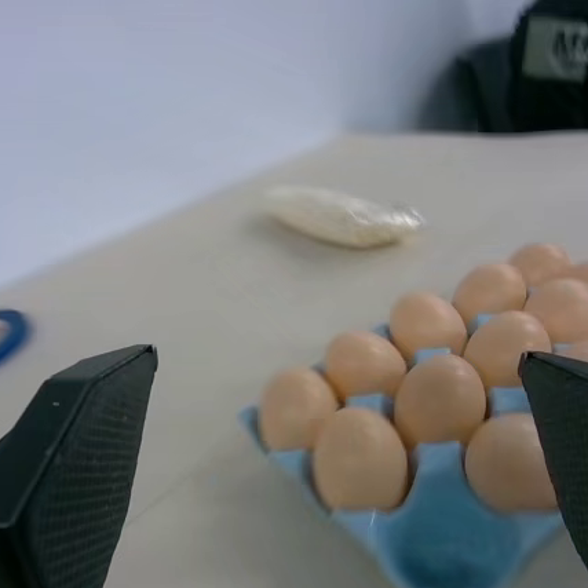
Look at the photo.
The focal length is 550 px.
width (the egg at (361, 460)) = 3.8 cm
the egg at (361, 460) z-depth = 21.7 cm
